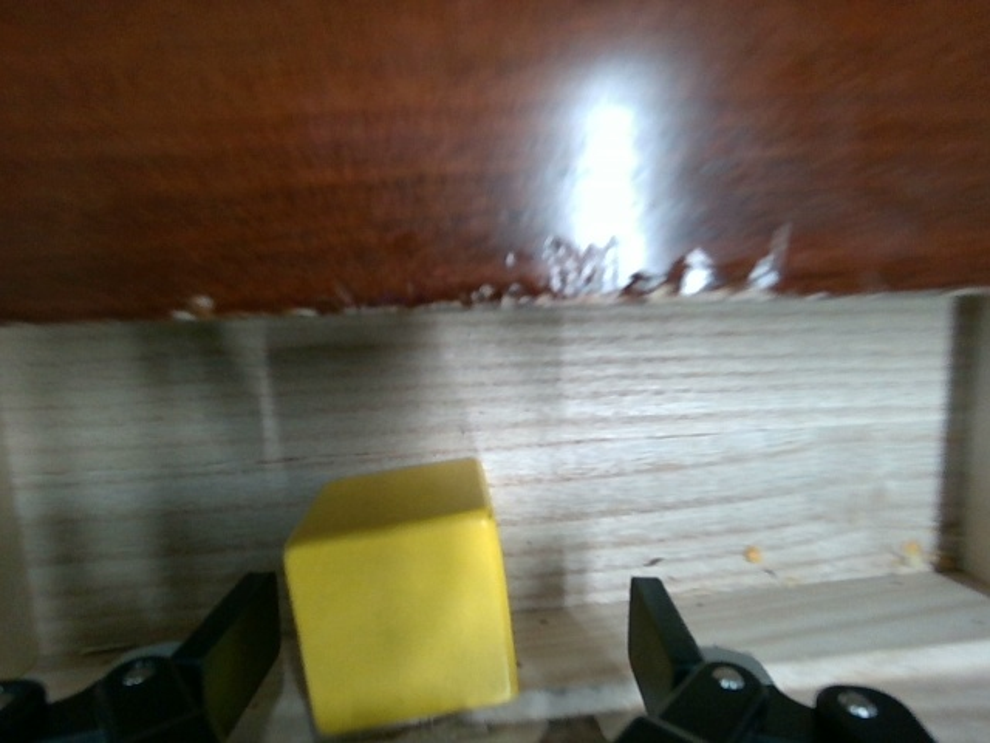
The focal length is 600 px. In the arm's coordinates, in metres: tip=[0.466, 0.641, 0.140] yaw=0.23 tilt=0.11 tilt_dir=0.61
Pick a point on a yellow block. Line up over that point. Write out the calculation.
Yellow block: pixel (393, 556)
Going straight down, the gripper lands at: (459, 591)
Error right in the image ≈ -0.016 m
Error up in the image ≈ 0.019 m
Image right, in the arm's axes = (cos(yaw), sin(yaw)) = (cos(0.23), sin(0.23)) = (0.974, 0.228)
Image up, in the arm's axes = (-sin(yaw), cos(yaw)) = (-0.228, 0.974)
Move = error right · image right + error up · image up = -0.016 · (0.974, 0.228) + 0.019 · (-0.228, 0.974) = (-0.020, 0.015) m
New position = tip + move = (0.466, 0.641) + (-0.020, 0.015) = (0.446, 0.656) m
Distance to move = √((-0.020)² + 0.015²) = 0.025 m
Already lined up (within 0.02 m)? 0.025 ≥ 0.02, so no
